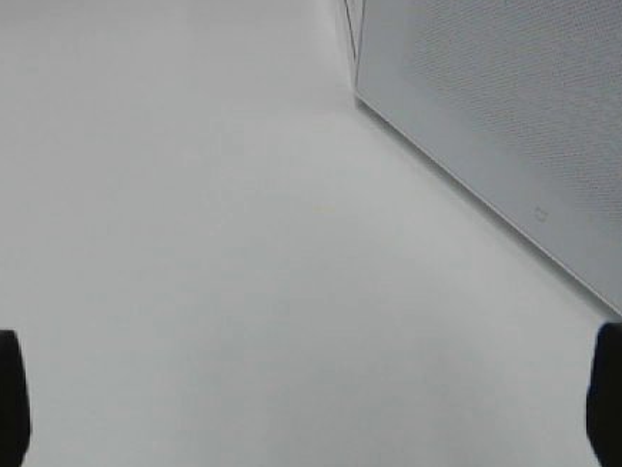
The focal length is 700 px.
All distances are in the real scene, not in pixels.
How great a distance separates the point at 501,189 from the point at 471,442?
154mm

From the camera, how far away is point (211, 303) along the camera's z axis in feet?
1.330

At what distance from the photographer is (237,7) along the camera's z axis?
0.601 m

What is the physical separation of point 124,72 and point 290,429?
319mm

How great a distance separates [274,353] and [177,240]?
100 millimetres

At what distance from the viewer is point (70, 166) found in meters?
0.476

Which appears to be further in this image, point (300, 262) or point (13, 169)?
point (13, 169)

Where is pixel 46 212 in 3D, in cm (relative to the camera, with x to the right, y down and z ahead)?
(-16.8, -1.4, 44.9)

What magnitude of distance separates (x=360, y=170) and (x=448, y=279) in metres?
0.102

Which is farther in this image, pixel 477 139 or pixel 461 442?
pixel 477 139

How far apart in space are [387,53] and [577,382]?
0.232 meters

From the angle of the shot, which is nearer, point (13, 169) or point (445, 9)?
point (445, 9)

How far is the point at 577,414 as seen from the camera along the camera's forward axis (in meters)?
0.369

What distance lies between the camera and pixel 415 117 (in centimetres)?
46.9

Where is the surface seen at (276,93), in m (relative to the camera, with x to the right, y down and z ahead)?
(-0.027, -0.106, 0.529)

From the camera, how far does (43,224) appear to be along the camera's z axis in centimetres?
44.2

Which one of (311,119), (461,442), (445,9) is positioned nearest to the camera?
(461,442)

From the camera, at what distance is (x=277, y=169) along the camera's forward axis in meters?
0.478

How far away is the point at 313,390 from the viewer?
1.220 ft

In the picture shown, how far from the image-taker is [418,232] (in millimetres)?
444

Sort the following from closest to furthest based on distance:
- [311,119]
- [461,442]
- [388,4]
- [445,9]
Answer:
1. [461,442]
2. [445,9]
3. [388,4]
4. [311,119]

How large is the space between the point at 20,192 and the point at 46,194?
17 mm

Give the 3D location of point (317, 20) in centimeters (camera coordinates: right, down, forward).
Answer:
(0.5, -18.1, 59.1)
